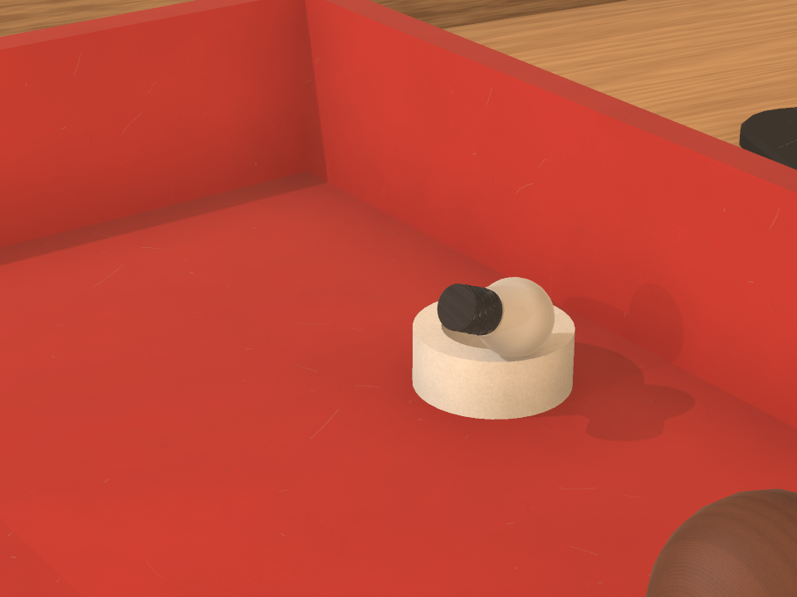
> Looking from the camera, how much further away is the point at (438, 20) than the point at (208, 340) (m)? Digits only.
0.319
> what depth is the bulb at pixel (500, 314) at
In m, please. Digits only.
0.579
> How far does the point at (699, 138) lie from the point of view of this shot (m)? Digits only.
0.616
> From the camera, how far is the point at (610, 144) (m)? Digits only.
0.637
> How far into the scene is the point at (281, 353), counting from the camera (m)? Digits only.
0.643
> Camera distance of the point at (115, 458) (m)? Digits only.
0.580
